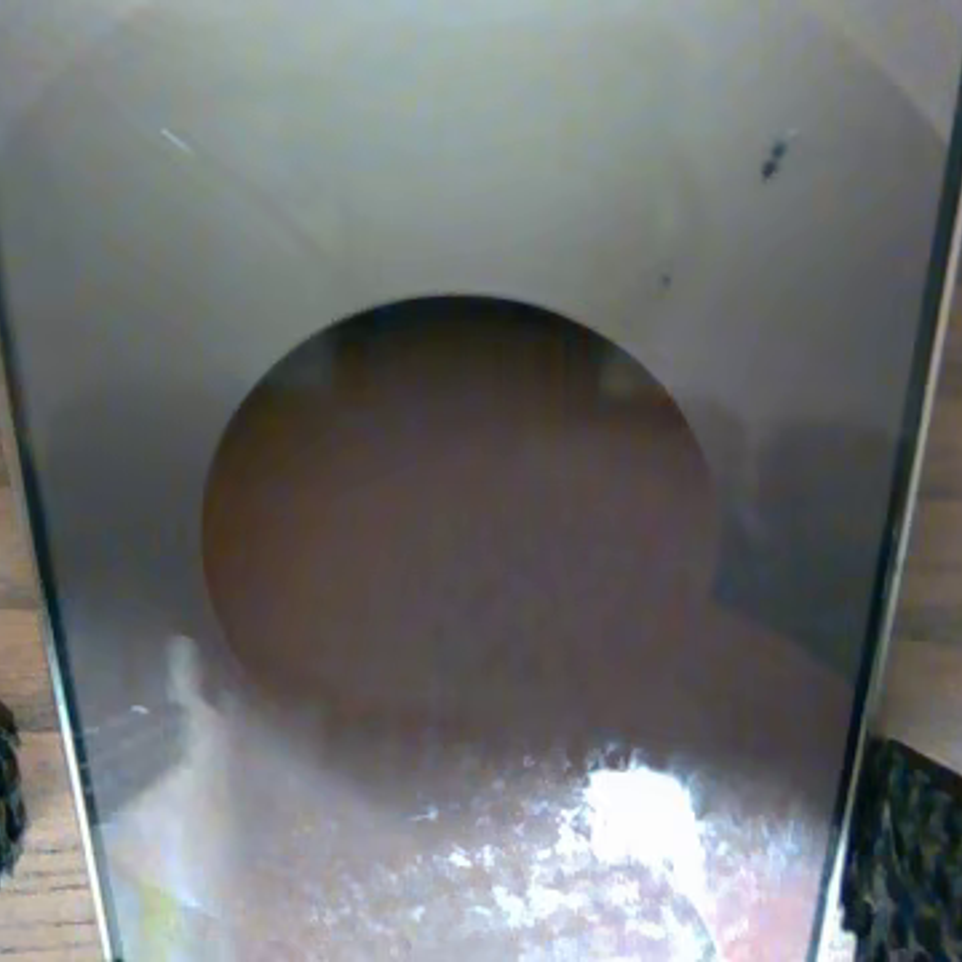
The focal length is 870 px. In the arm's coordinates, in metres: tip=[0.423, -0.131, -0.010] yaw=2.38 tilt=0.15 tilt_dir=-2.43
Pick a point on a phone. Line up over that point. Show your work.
Phone: pixel (466, 276)
Where the gripper would land: (414, 788)
Gap right in the picture: about 0.003 m
Gap up in the picture: about 0.056 m
Picture right, in the arm's axes = (cos(yaw), sin(yaw)) = (cos(2.38), sin(2.38)) = (-0.724, 0.690)
Picture up, in the arm's axes = (-sin(yaw), cos(yaw)) = (-0.690, -0.724)
Move = gap right * picture right + gap up * picture up = 0.003 * (-0.724, 0.690) + 0.056 * (-0.690, -0.724) = (-0.041, -0.038) m
Goal = tip + move = (0.423, -0.131) + (-0.041, -0.038) = (0.382, -0.169) m
Distance to move = sqrt((-0.041)^2 + (-0.038)^2) = 0.056 m
Lined up already (within 0.02 m)? 0.056 >= 0.02, so no
